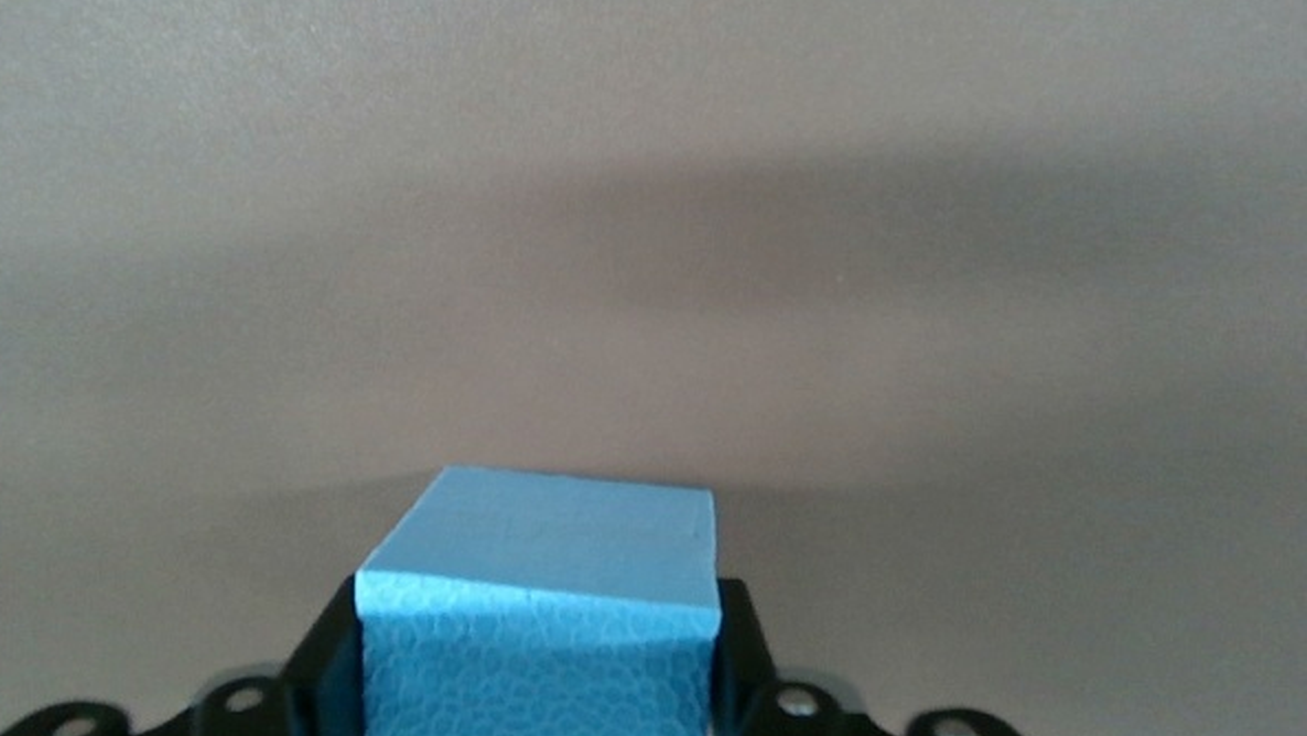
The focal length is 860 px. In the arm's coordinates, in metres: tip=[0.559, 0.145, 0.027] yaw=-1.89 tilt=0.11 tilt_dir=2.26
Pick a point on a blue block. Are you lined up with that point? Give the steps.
Blue block: pixel (536, 682)
Spot straight below the gripper: (551, 620)
Gap right in the image ≈ 0.001 m
Gap up in the image ≈ 0.006 m (measured in the arm's xy plane; from this camera angle, the point appears below the landing spot)
Image right, in the arm's axes = (cos(yaw), sin(yaw)) = (cos(-1.89), sin(-1.89)) = (-0.314, -0.949)
Image up, in the arm's axes = (-sin(yaw), cos(yaw)) = (0.949, -0.314)
Move = gap right * image right + gap up * image up = 0.001 * (-0.314, -0.949) + 0.006 * (0.949, -0.314) = (0.005, -0.003) m
Target = tip + move = (0.559, 0.145) + (0.005, -0.003) = (0.564, 0.142) m
Distance to move = sqrt(0.005^2 + (-0.003)^2) = 0.006 m
Lined up (within 0.02 m)? 0.006 < 0.02, so yes
